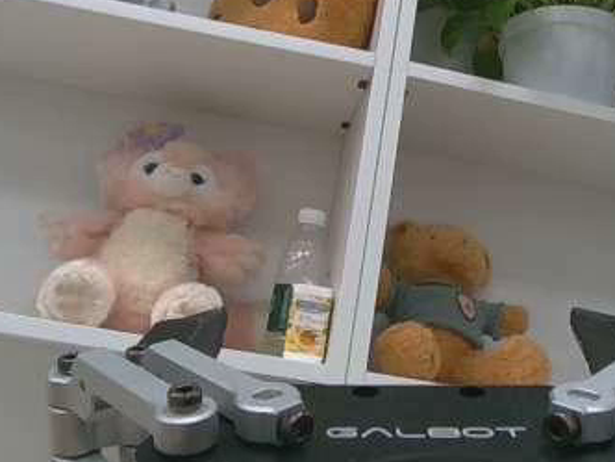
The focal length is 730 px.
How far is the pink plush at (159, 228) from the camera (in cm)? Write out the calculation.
Real size ≈ 20.6 cm
Edges: (60, 219), (244, 237)
Apparent size = √((244 − 60)² + (237 − 219)²) = 185 px
Depth = focal length × real size ÷ apparent size = 730 × 20.6 ÷ 185 = 81.3 cm
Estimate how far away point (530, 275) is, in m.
1.021
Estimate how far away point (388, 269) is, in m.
0.942
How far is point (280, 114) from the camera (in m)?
0.979
